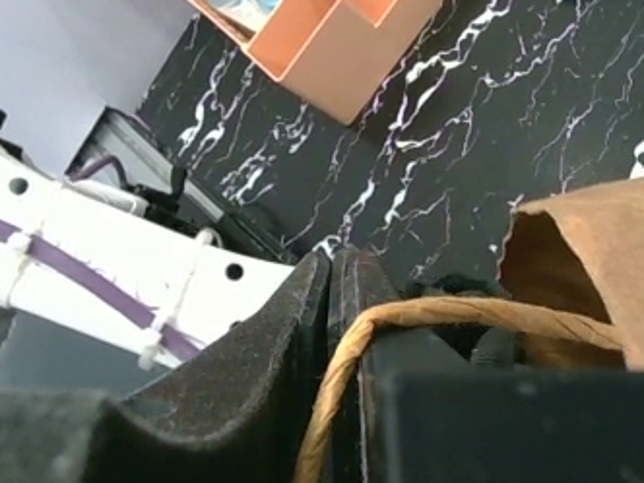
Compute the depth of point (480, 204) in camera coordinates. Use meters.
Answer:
0.540
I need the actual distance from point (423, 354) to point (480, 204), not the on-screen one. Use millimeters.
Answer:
463
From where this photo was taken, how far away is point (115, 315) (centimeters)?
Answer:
28.4
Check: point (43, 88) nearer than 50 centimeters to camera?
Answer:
nope
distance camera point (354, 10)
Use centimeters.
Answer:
57.9
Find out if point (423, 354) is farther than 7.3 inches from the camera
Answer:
nope
